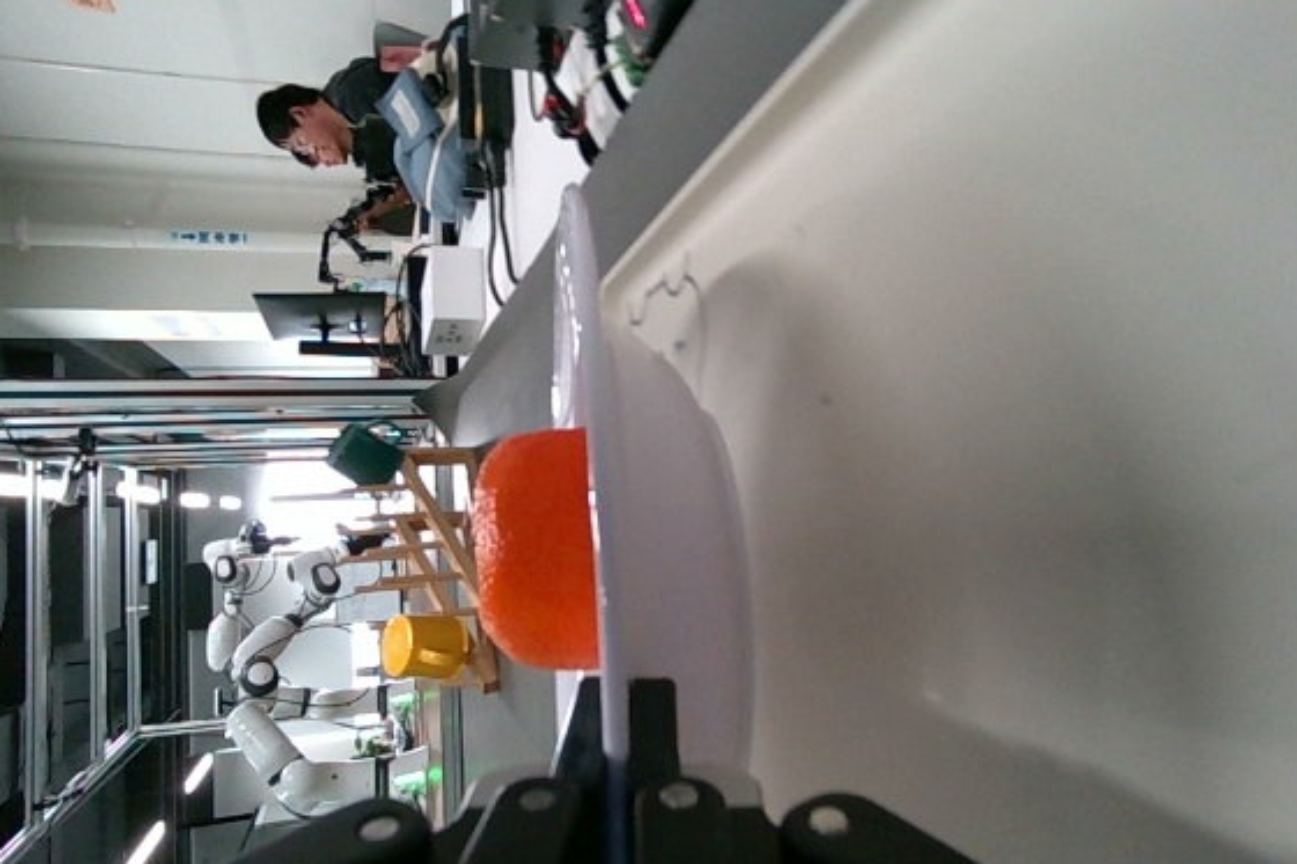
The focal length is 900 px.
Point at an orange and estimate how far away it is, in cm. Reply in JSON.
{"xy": [531, 499], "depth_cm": 21.4}
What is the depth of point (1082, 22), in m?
0.143
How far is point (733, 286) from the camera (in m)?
0.282
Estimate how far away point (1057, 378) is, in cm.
15.0
